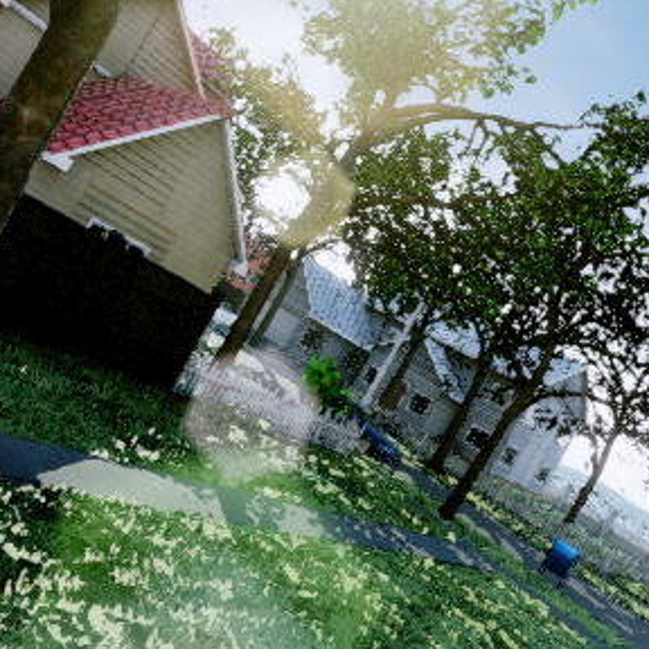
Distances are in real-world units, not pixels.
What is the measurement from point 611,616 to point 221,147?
1821 centimetres

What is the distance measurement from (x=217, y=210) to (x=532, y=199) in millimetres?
8959

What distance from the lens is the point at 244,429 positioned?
16.5 metres

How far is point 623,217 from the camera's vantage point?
14323mm

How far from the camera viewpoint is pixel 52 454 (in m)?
8.85

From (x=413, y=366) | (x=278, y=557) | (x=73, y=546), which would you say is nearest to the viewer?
(x=73, y=546)

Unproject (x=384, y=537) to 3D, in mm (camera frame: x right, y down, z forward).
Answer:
(1160, 4289, 14942)

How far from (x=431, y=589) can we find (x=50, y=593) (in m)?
8.57

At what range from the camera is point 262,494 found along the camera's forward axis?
12.7m

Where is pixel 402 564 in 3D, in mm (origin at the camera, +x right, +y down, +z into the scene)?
(1379, 4373, 13557)

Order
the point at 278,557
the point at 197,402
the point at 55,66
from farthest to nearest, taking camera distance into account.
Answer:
the point at 197,402, the point at 278,557, the point at 55,66

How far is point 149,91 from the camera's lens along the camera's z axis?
1963 centimetres

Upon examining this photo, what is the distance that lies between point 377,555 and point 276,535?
3.10 metres

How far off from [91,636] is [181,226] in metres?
14.4

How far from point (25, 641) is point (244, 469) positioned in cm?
832

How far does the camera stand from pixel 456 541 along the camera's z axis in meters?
19.3

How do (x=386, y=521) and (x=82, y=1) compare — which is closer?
(x=82, y=1)

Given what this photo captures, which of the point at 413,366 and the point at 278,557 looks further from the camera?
the point at 413,366

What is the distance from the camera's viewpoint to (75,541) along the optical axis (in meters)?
7.14

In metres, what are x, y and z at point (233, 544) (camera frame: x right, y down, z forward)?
(-1.23, 2.87, 9.58)

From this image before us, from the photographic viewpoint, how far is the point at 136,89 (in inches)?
784

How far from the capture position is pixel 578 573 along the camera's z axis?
2820 centimetres
